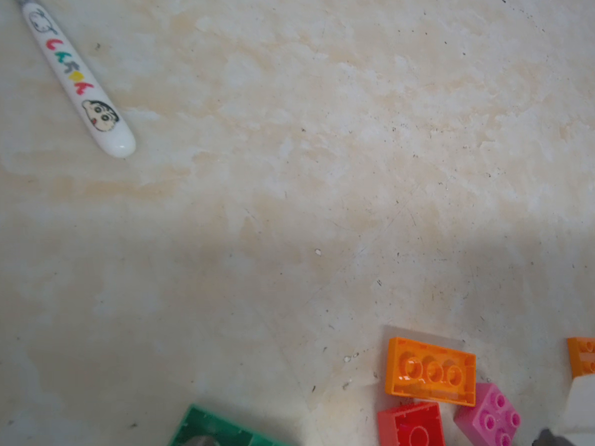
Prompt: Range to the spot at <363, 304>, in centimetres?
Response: 20.6 cm.

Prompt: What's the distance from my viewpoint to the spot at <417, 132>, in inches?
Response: 10.7 in.

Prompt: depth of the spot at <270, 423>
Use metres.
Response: 0.171 m.

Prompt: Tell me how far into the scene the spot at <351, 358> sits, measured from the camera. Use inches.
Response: 7.6 in.

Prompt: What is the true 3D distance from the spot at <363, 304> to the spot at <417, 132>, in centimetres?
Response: 14.8 cm.

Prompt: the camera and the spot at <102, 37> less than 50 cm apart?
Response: Yes.

